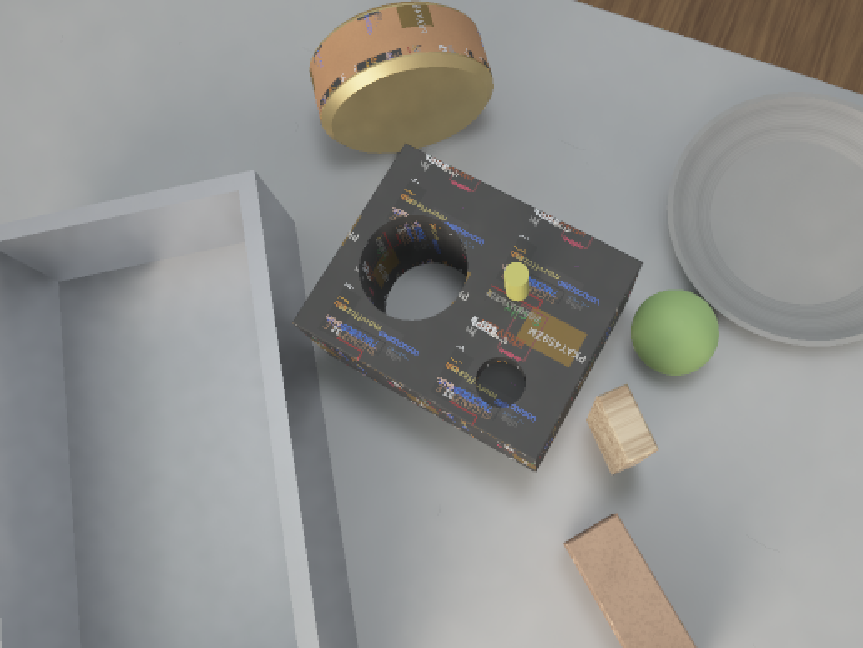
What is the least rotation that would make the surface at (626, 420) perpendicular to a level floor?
90 deg.
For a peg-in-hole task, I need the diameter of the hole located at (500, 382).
21 millimeters.
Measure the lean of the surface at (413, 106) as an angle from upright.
0 deg.
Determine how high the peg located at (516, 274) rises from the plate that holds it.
22 millimeters.
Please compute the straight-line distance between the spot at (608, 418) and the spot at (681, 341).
63 millimeters.
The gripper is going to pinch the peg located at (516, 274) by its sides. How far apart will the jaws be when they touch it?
10 millimeters.
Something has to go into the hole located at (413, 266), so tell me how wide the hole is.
47 millimeters.
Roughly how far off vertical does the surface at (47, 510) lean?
0 deg.
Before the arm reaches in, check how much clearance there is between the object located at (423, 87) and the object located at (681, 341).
123 millimeters.
